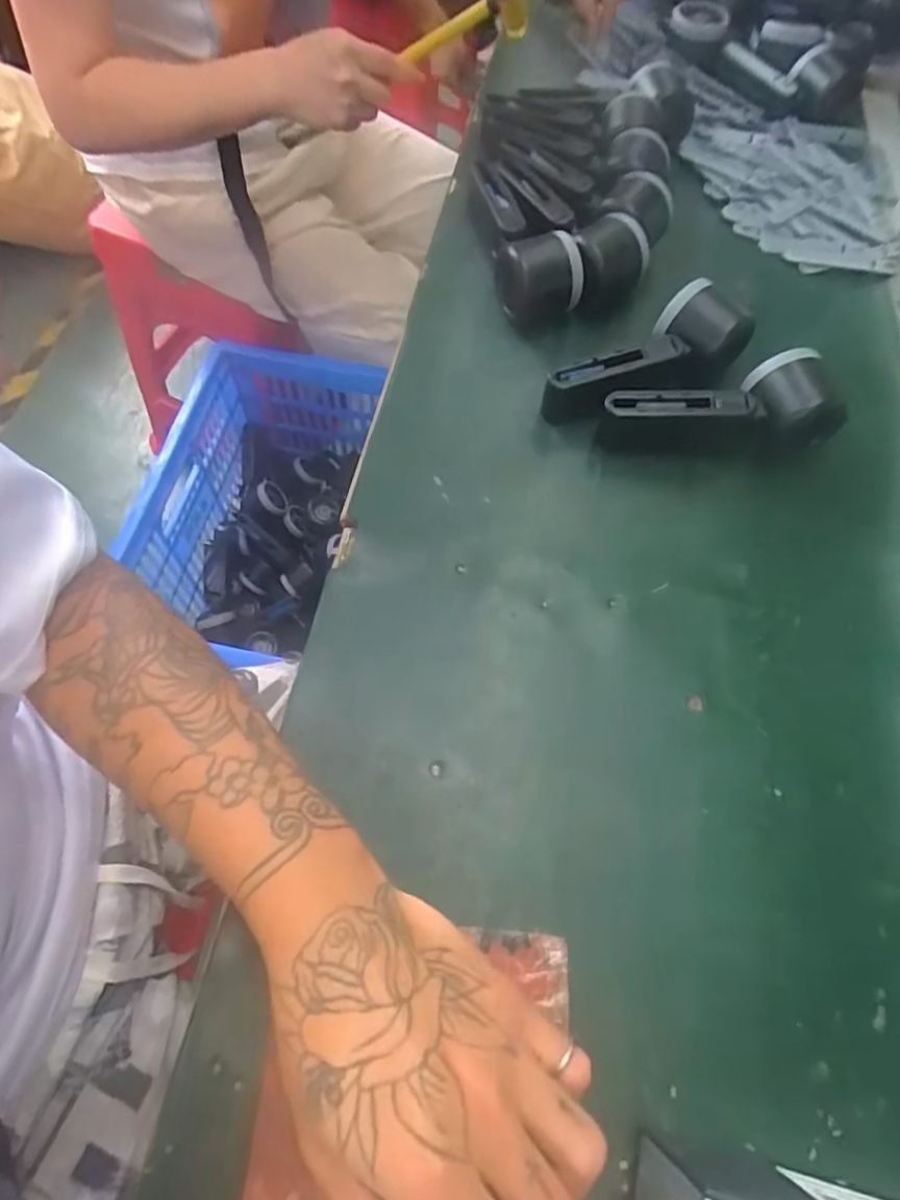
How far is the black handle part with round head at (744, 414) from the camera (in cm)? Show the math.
Edge pixels: (599, 443), (836, 388)
Real size ~ 17.3 cm
Apparent size = sqrt((836 - 599)**2 + (443 - 388)**2) = 243 px
Focal length ~ 640 px
Depth = focal length * real size / apparent size = 640 * 17.3 / 243 = 45.6 cm
